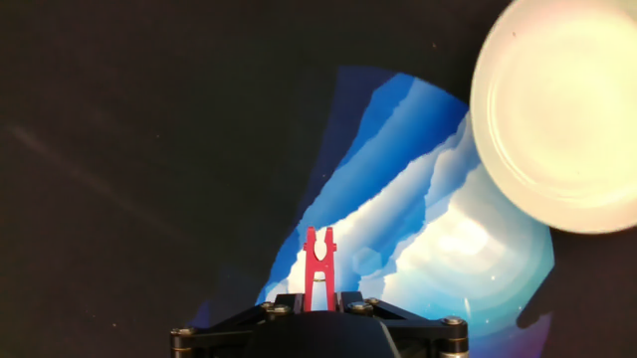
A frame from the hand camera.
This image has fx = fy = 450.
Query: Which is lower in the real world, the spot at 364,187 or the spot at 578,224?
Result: spot at 364,187
